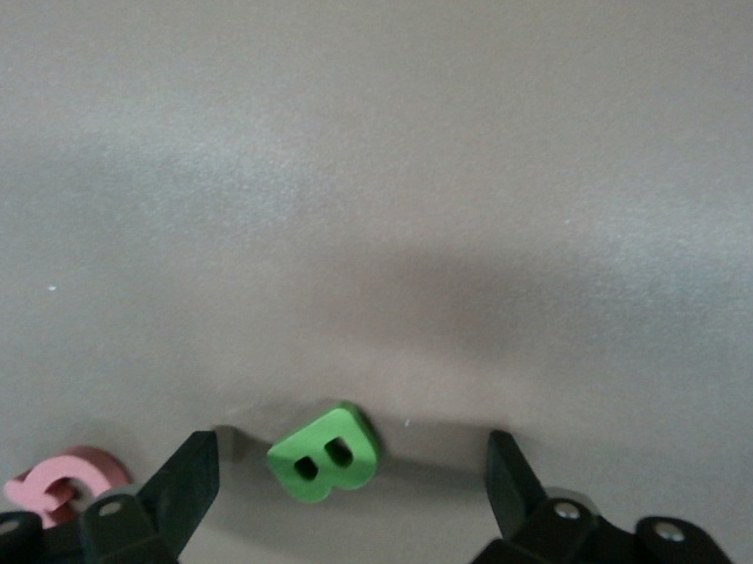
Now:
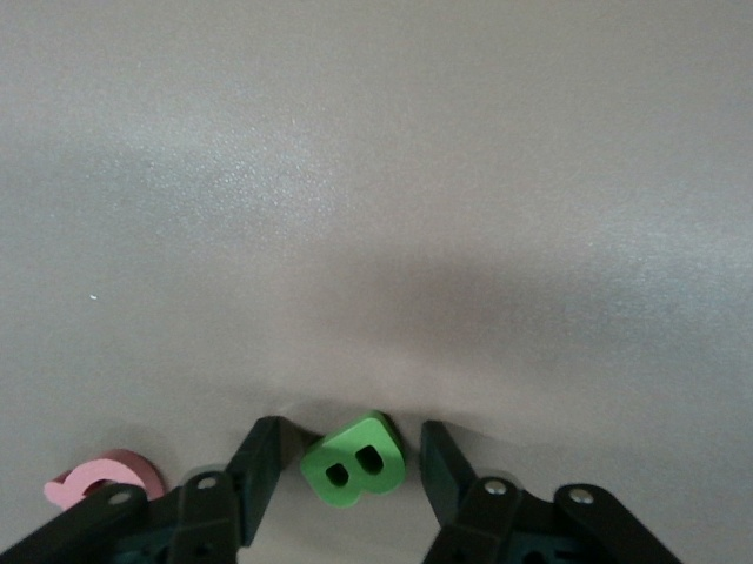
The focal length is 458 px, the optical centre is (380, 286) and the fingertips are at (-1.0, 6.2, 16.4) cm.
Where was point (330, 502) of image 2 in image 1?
[299, 497]
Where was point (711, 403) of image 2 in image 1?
[720, 403]
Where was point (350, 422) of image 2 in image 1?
[318, 413]
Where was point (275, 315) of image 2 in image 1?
[240, 303]
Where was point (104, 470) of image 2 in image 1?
[65, 467]
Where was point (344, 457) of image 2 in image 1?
[312, 450]
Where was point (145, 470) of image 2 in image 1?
[109, 467]
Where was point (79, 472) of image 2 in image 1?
[40, 470]
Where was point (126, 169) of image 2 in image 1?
[82, 154]
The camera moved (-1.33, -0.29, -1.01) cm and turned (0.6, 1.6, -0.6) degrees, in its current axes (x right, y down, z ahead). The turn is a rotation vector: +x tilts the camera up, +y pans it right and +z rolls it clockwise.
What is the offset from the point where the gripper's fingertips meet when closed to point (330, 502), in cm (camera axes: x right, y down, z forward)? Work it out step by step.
Same point in image 1: (299, 497)
Lens distortion: small
Corrected for the turn = (299, 497) rotated by (-0.6, -1.6, 0.6) degrees = (283, 503)
Parallax in x = 283 − 330 = -47 px
Pixels from centre = 283 − 380 = -97 px
Depth = (focal length × move right − pixels from centre × move ahead) ÷ parallax = (458 × (-1.33) − (-97) × (-1.01)) ÷ (-47) = (-609.14 − 97.97) ÷ (-47) = -707.11 ÷ (-47) = 15.0 cm
Right of the camera = (x − centre x) × depth ÷ focal length = (330 − 380) × 15.0 ÷ 458 = -1.6 cm
Down from the camera = (y − centre y) × depth ÷ focal length = (502 − 286) × 15.0 ÷ 458 = 7.1 cm
Offset = (right, down, depth) − fingertips = (-1.6, 7.1, 15.0) − (-1.0, 6.2, 16.4) = (-0.6, 0.9, -1.4) cm
Is that point where the fingertips would close? yes
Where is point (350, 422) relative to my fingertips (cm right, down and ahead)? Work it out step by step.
Same point in image 1: (318, 413)
Lens distortion: small
Corrected for the turn = (318, 413) rotated by (-0.6, -1.6, 0.6) degrees = (303, 418)
Parallax in x = 303 − 350 = -47 px
Pixels from centre = 303 − 380 = -77 px
Depth = (focal length × move right − pixels from centre × move ahead) ÷ parallax = (458 × (-1.33) − (-77) × (-1.01)) ÷ (-47) = (-609.14 − 77.77) ÷ (-47) = -686.91 ÷ (-47) = 14.6 cm
Right of the camera = (x − centre x) × depth ÷ focal length = (350 − 380) × 14.6 ÷ 458 = -1.0 cm
Down from the camera = (y − centre y) × depth ÷ focal length = (422 − 286) × 14.6 ÷ 458 = 4.3 cm
Offset = (right, down, depth) − fingertips = (-1.0, 4.3, 14.6) − (-1.0, 6.2, 16.4) = (0.0, -1.9, -1.8) cm
Is that point where the fingertips would close? no
